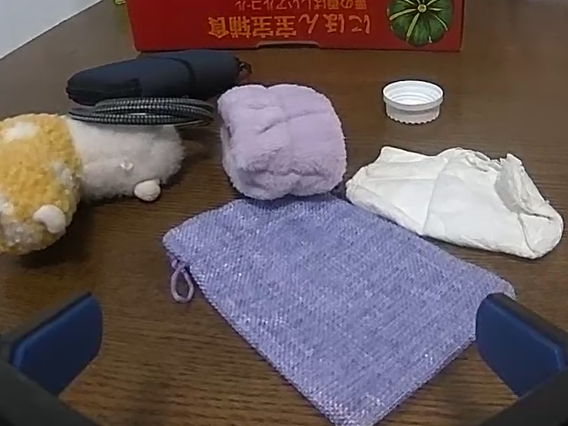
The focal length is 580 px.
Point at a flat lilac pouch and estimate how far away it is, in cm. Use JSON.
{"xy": [336, 301], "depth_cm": 23.7}
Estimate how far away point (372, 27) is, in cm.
50.4
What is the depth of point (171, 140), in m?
0.324
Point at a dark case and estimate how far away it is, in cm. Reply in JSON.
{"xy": [151, 76], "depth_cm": 38.4}
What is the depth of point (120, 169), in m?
0.309
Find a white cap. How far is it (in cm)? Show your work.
Pixel: (413, 100)
Edge pixels: (382, 102), (443, 102)
Span in the image = 443 - 382 = 61 px
Real span ≈ 4.1 cm
Distance from the camera = focal length * real span / span in the image = 580 * 4.1 / 61 = 39.0 cm
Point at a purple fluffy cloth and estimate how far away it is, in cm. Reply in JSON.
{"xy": [286, 138], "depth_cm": 27.6}
